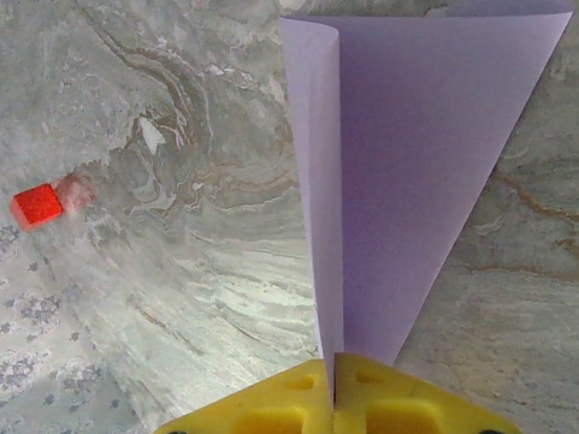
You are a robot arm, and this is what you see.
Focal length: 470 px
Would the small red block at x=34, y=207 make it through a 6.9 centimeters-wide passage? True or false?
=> True
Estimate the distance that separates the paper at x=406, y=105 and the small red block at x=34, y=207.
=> 41 centimeters
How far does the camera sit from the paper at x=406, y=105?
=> 11 centimeters
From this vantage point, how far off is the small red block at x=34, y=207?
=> 41 centimeters
